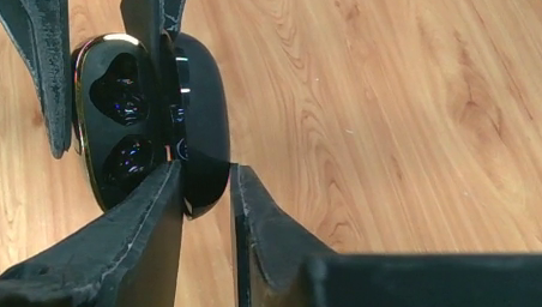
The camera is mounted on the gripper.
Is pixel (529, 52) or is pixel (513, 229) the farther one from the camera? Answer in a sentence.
Comparing how far pixel (529, 52) and pixel (513, 229) are from the camera, the farther is pixel (529, 52).

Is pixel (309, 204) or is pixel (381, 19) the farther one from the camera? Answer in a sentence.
Comparing how far pixel (309, 204) and pixel (381, 19) are from the camera, the farther is pixel (381, 19).

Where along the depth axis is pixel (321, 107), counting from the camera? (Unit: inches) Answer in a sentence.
The photo places pixel (321, 107) at a depth of 20.8 in.

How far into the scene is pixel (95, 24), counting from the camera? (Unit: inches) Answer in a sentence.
The estimated depth of pixel (95, 24) from the camera is 20.4 in.

